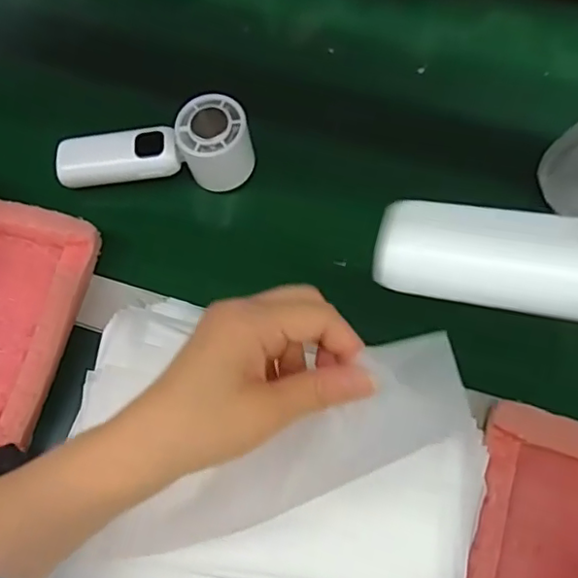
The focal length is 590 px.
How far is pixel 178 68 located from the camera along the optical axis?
102.5cm

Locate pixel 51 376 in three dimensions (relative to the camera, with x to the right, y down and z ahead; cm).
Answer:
(-16.9, 6.2, 39.7)

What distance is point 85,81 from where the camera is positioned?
1015mm

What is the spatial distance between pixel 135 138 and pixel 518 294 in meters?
0.339

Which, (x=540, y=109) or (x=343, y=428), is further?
(x=540, y=109)

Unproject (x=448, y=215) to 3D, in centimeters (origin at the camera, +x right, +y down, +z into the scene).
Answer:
(5.7, -2.6, 22.3)

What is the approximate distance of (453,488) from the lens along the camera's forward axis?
0.366 metres

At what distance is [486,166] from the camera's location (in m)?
0.789

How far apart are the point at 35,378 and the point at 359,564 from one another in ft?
0.794

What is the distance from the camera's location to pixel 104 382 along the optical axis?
0.378 m

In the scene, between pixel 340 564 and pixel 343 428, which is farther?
pixel 340 564

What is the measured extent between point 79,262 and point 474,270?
0.989ft

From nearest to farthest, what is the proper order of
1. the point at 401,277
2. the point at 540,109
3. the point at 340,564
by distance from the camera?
the point at 401,277, the point at 340,564, the point at 540,109

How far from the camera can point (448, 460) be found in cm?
36.9

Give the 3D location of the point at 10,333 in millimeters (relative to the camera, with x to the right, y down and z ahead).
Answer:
(-205, 33, 409)

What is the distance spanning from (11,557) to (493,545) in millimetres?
288

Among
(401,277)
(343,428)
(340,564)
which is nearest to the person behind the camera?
(401,277)

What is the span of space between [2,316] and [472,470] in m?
0.339

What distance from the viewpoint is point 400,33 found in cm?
71.3

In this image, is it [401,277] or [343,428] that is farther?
[343,428]

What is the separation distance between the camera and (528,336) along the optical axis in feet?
1.135

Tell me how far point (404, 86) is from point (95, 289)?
19.64 inches

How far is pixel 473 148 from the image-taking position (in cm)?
78.5
